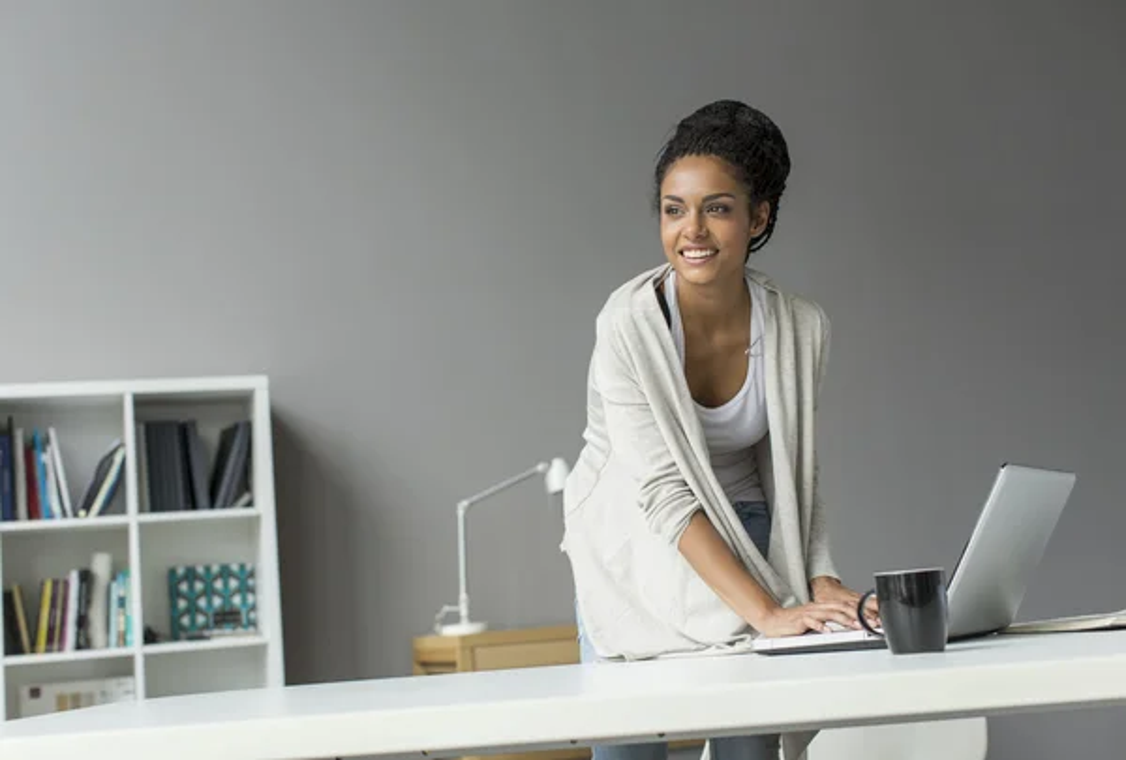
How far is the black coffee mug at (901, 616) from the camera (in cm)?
381.0
